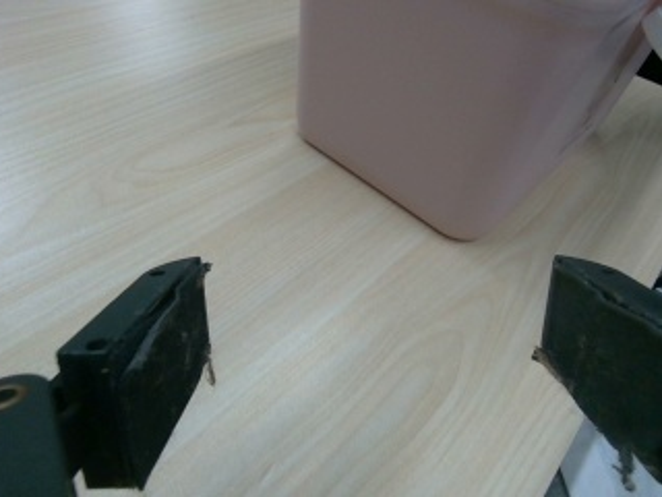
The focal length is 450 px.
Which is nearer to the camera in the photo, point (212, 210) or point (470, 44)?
point (470, 44)

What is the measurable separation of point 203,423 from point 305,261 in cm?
9.1

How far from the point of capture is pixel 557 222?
0.276m

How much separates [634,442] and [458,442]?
0.117 meters

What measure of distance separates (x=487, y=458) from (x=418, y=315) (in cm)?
6.8

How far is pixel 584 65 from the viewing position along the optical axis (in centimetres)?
17.7

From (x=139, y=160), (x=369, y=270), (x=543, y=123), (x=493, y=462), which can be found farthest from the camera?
(x=139, y=160)

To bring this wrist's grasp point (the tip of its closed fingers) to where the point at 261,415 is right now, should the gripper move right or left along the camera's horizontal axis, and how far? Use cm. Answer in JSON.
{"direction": "left", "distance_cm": 4.0}

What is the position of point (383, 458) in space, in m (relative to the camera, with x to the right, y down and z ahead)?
(0.020, 0.081, 0.171)

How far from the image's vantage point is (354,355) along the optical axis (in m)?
0.199

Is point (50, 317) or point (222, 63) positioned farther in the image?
point (222, 63)

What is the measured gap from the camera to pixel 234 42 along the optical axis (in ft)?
1.253

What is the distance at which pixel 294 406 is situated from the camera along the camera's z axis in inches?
7.12

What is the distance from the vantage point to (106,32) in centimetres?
36.6

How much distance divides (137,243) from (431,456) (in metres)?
0.168

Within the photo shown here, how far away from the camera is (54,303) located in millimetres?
199

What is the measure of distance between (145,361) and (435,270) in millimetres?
186

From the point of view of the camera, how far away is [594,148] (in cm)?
33.9

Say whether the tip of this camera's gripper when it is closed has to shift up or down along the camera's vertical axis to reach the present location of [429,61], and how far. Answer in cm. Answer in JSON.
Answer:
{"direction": "up", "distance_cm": 9.2}

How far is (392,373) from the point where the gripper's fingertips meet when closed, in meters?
0.096

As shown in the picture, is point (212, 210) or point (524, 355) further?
point (212, 210)

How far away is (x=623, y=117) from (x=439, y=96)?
0.888ft

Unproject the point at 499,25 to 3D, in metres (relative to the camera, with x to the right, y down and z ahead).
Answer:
(0.065, -0.086, 0.170)

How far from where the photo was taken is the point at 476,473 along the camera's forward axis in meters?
0.172

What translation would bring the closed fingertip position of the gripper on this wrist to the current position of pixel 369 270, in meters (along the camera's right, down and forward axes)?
(0.008, 0.004, 0.119)

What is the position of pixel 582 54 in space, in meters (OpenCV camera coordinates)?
(0.097, -0.075, 0.170)

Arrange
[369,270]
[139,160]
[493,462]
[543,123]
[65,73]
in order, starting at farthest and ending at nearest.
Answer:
[65,73] → [139,160] → [369,270] → [543,123] → [493,462]
